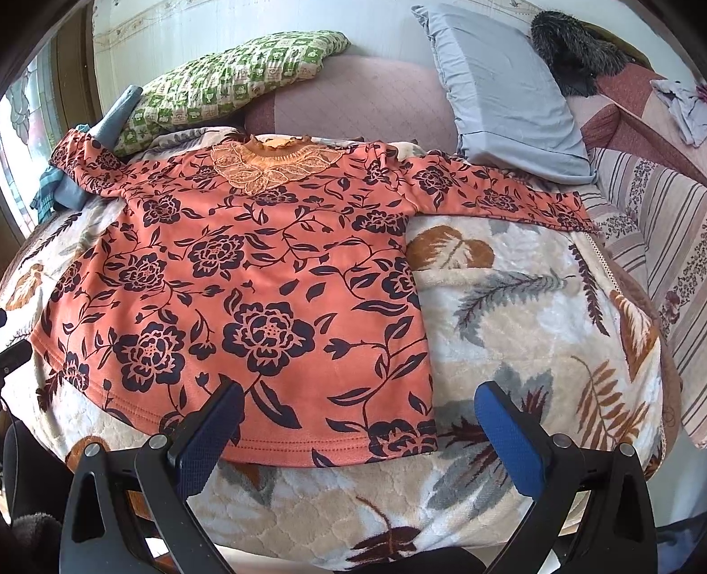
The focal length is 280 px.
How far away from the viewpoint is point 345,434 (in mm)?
170

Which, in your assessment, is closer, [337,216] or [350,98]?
[337,216]

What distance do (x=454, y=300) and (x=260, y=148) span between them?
0.439 metres

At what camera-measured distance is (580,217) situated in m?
0.424

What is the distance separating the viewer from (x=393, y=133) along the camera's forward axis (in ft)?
1.877

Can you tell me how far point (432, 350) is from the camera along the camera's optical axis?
23.9 centimetres

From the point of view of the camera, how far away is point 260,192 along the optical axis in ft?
1.252

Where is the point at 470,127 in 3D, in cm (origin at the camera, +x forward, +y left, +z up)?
(44.3, -22.8, 31.7)

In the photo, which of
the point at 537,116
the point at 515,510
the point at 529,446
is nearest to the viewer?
the point at 529,446

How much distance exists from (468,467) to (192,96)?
0.771 metres

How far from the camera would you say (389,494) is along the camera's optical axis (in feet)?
0.534

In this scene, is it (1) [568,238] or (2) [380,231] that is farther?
(1) [568,238]

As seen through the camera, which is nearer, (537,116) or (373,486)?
(373,486)

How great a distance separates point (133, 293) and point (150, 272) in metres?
0.044

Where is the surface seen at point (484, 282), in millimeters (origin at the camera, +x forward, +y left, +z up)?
(300, -153, 7)

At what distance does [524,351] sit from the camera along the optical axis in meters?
0.247

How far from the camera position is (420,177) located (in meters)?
0.429

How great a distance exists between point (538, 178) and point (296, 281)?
58.4 centimetres

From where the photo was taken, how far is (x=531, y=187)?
476 mm

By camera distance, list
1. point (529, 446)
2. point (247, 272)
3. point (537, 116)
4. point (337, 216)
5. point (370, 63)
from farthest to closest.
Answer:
1. point (370, 63)
2. point (537, 116)
3. point (337, 216)
4. point (247, 272)
5. point (529, 446)

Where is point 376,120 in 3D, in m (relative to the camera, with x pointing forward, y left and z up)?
(0.554, -0.052, 0.383)

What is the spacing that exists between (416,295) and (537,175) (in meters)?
0.511
